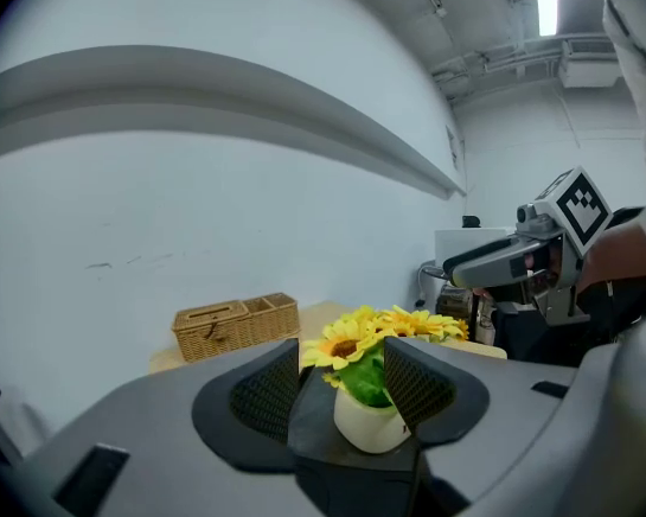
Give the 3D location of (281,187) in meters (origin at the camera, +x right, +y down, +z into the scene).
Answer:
(-0.143, -0.235, 0.573)

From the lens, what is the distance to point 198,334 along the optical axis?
13.43 inches

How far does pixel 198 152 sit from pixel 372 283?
905mm

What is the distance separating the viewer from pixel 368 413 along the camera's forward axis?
0.155 m

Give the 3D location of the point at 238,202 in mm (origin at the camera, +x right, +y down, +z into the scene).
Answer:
(-251, -163, 497)

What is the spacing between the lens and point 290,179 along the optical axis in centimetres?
59.0

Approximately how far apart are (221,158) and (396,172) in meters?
0.995

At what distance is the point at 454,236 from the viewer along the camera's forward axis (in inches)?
34.65

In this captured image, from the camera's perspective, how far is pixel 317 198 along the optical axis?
66.4 cm

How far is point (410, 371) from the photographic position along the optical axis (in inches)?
3.37

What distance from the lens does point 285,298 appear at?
53.8 centimetres

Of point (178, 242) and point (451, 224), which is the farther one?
point (451, 224)

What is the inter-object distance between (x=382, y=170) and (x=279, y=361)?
3.491 ft

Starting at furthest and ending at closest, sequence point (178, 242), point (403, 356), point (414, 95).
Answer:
point (414, 95) → point (178, 242) → point (403, 356)

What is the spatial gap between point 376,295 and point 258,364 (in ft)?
3.064

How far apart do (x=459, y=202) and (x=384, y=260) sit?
6.417 ft

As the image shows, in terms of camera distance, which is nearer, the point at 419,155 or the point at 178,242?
the point at 178,242

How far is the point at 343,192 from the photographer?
2.437 ft

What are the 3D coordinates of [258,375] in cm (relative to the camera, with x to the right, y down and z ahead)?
(-3.1, 5.5, 7.5)

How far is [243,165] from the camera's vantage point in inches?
19.28

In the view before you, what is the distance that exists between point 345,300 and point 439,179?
1.525 meters

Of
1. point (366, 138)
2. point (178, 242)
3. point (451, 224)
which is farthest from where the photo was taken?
point (451, 224)

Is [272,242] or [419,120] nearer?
[272,242]
